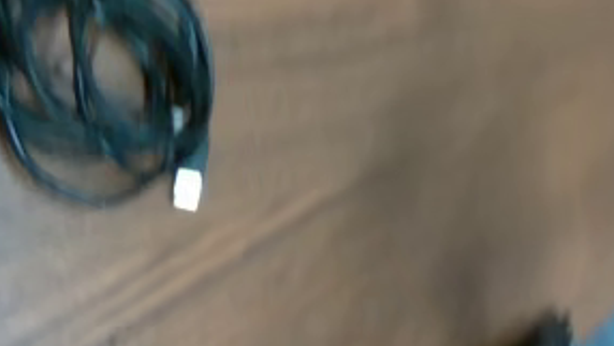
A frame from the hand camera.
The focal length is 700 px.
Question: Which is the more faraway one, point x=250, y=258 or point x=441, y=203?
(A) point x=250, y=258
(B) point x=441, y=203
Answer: B

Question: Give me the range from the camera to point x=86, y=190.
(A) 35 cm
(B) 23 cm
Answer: A

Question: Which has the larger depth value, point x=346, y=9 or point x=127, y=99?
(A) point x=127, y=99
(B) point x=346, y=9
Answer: B

